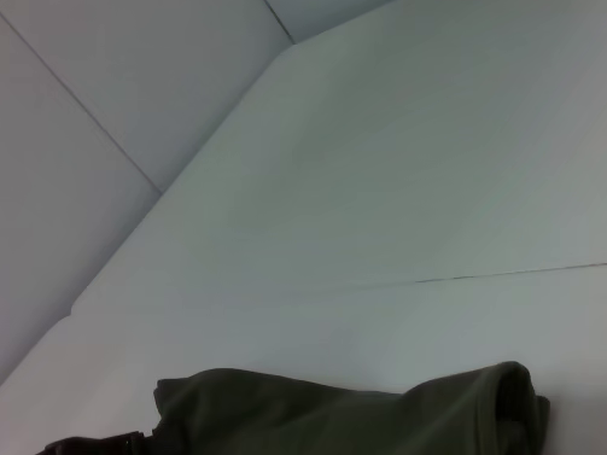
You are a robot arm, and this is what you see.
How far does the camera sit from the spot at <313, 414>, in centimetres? Looks like 47.9 centimetres.
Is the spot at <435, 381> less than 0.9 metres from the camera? Yes
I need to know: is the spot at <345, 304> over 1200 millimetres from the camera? No
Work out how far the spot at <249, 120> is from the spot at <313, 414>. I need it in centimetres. The distance is about 64.0 centimetres.
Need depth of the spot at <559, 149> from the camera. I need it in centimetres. 53.6 centimetres, roughly.
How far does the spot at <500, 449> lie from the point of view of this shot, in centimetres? Its depth is about 35.0 centimetres.
